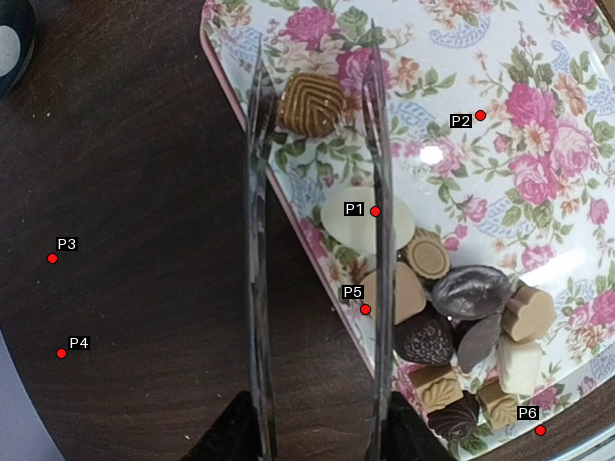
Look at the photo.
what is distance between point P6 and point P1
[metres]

0.185

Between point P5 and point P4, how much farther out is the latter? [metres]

0.047

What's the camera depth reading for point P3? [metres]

0.188

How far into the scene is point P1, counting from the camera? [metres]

0.132

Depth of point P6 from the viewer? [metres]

0.152

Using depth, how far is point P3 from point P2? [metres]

0.292

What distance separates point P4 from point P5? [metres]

0.242

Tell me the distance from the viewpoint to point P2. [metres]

0.136

